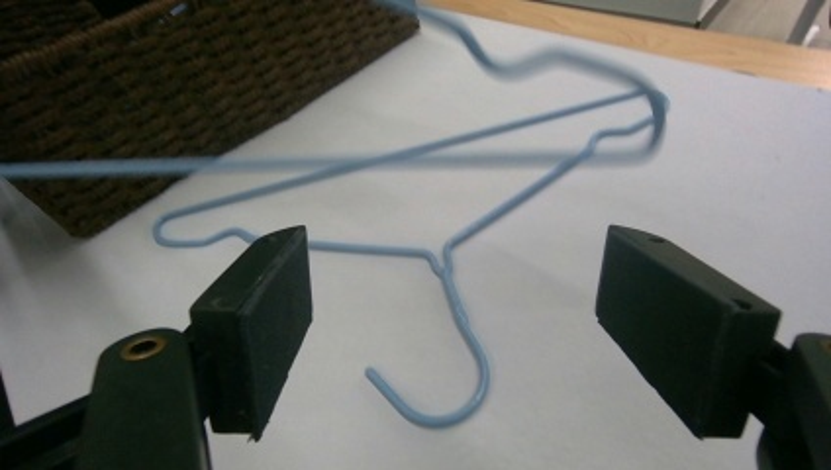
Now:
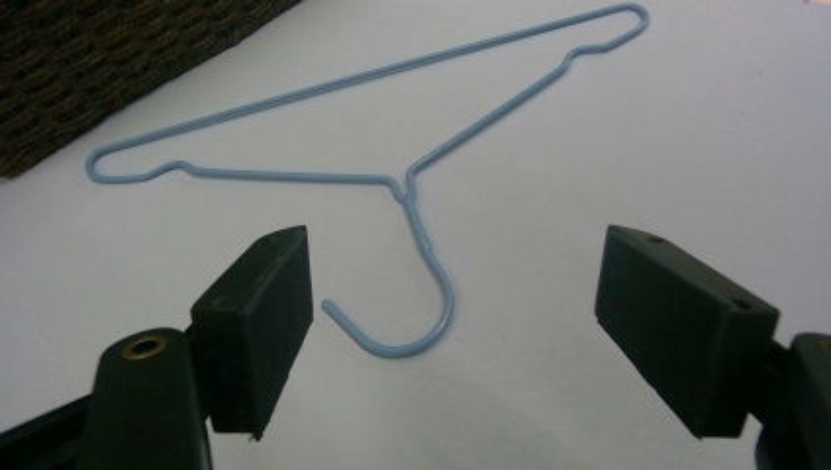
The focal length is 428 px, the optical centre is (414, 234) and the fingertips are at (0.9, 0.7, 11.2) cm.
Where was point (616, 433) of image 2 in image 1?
out of view
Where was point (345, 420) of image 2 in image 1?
out of view
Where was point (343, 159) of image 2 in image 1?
[385, 232]
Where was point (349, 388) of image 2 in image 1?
[390, 455]
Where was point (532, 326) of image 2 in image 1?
[563, 401]
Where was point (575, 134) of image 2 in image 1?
[600, 213]
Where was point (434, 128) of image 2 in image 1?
[469, 204]
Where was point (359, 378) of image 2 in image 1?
[400, 446]
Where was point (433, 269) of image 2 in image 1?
[469, 341]
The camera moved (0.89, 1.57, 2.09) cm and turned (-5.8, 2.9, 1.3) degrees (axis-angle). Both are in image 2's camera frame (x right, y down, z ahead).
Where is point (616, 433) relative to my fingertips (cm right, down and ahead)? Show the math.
Match in image 1: out of view, so can't triangulate
Estimated depth ≈ 15.4 cm
Right of the camera = (x - centre x) × depth / focal length = (616 - 414) × 15.4 / 428 = 7.3 cm
Down from the camera = (y - centre y) × depth / focal length = (433 - 234) × 15.4 / 428 = 7.2 cm
Offset = (right, down, depth) - fingertips = (7.3, 7.2, 15.4) - (0.9, 0.7, 11.2) = (6.4, 6.5, 4.2) cm
Between the fingers? no
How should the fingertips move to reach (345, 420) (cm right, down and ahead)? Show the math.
Match in image 1: out of view, so can't triangulate
Estimated depth ≈ 17.1 cm
Right of the camera = (x - centre x) × depth / focal length = (345 - 414) × 17.1 / 428 = -2.8 cm
Down from the camera = (y - centre y) × depth / focal length = (420 - 234) × 17.1 / 428 = 7.4 cm
Offset = (right, down, depth) - fingertips = (-2.8, 7.4, 17.1) - (0.9, 0.7, 11.2) = (-3.7, 6.7, 5.9) cm
Between the fingers? no
